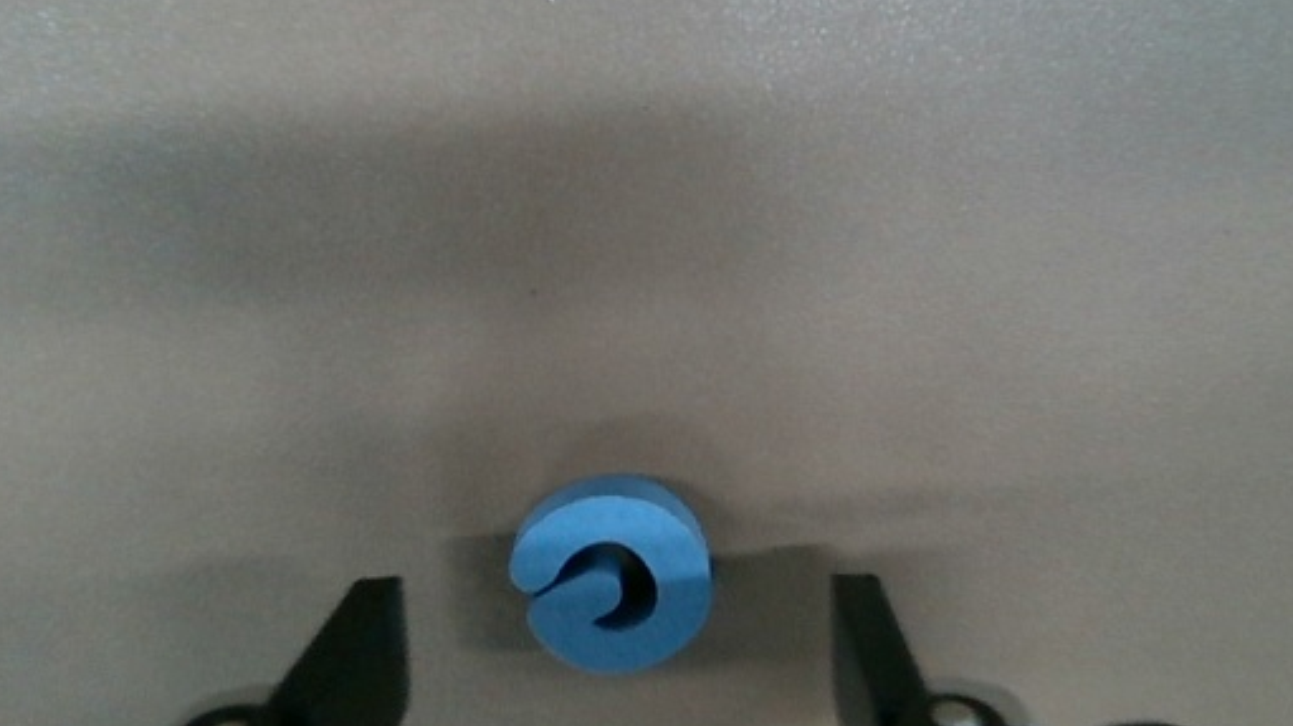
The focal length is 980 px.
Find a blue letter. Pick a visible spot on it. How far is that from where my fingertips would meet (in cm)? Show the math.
Where the fingertips would meet: pixel (616, 613), depth ~ 16.4 cm
Blue letter: pixel (608, 578), depth ~ 15.6 cm
Ahead = object depth - fingertip depth = 15.6 - 16.4 = -0.8 cm
Right of the fingertips ~ -0.1 cm
Down from the fingertips ~ -0.8 cm
Distance = sqrt(ahead**2 + right**2 + down**2) = sqrt((-0.8)**2 + (-0.1)**2 + (-0.8)**2) = 1.1 cm
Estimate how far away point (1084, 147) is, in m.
0.149
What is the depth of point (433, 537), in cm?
16.3
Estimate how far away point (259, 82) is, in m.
0.148
